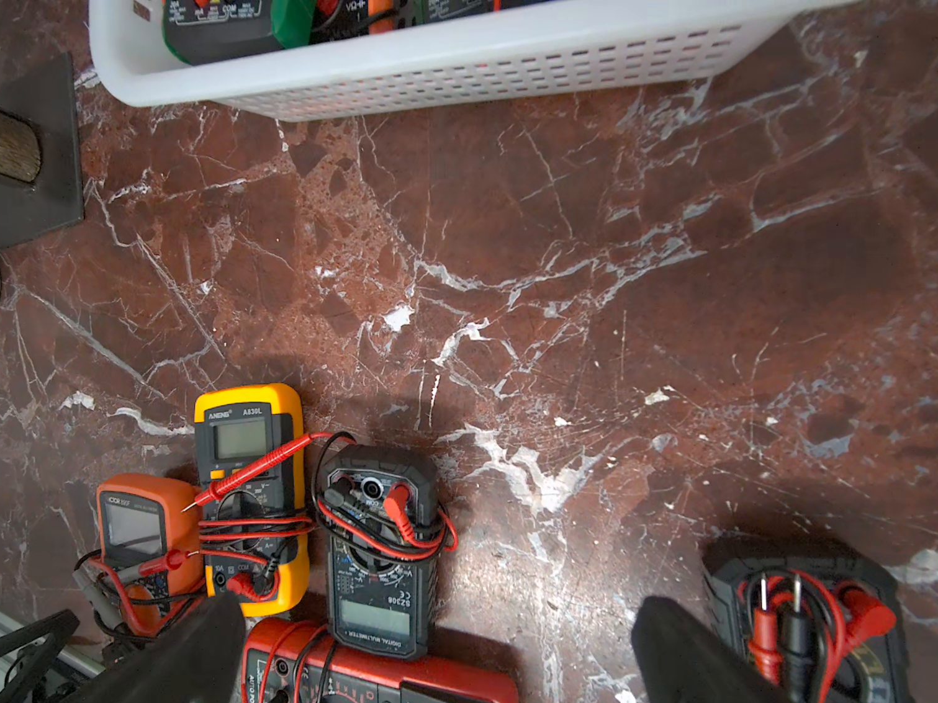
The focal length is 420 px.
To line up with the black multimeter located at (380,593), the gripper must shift left.
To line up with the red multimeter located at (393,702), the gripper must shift left.
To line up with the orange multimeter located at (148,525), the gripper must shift left.
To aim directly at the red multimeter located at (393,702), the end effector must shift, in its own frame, down.
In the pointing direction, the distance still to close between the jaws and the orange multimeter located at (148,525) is 16 cm.
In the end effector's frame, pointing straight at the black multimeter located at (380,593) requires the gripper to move down.
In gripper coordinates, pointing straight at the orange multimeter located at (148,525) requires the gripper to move down.
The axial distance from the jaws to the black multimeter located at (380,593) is 10 cm.
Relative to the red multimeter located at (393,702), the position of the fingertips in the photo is higher.
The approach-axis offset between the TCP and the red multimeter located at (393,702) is 8 cm.
